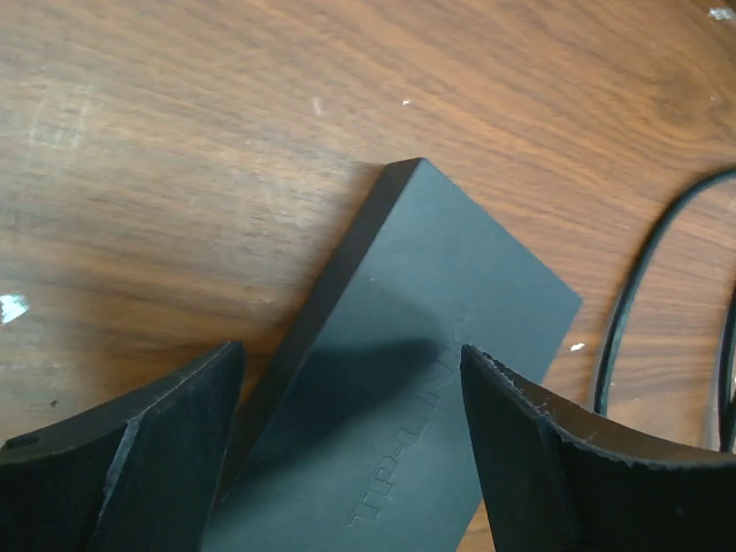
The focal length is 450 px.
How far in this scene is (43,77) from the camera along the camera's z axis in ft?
0.39

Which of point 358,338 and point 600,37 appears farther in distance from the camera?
point 600,37

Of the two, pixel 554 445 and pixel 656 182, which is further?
pixel 656 182

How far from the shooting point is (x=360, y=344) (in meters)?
0.14

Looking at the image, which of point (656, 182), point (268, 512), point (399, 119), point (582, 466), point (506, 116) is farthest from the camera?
point (656, 182)

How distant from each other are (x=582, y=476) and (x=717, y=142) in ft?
0.94

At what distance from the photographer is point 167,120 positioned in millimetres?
134

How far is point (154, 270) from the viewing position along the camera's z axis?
0.14m

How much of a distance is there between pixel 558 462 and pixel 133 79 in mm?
144

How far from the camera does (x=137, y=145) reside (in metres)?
0.13

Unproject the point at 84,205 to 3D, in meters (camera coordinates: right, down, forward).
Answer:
(-0.083, -0.021, 0.127)

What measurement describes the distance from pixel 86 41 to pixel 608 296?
24.5 centimetres

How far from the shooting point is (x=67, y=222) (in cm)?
12.6

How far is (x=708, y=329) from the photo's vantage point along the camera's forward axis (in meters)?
0.29

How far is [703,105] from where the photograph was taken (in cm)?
25.2

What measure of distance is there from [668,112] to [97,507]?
29.2 centimetres

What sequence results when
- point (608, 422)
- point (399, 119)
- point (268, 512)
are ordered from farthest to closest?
point (399, 119), point (268, 512), point (608, 422)

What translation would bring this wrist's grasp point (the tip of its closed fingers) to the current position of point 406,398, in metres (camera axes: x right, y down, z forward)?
(0.019, 0.017, 0.007)

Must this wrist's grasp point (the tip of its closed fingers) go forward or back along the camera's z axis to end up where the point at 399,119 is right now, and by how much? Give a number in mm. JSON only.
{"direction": "forward", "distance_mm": 20}

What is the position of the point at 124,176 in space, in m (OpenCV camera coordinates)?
(-0.074, -0.030, 0.131)

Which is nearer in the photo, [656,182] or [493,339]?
[493,339]

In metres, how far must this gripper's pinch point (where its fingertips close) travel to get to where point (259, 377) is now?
0.04

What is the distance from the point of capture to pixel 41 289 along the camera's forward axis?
12.5cm

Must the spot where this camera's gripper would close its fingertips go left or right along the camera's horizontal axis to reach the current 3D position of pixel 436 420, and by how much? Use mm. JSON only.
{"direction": "right", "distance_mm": 30}

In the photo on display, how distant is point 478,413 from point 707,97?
0.25 m

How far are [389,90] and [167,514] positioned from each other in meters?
0.15

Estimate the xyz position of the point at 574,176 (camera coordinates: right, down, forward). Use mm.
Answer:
(95, -49, 213)
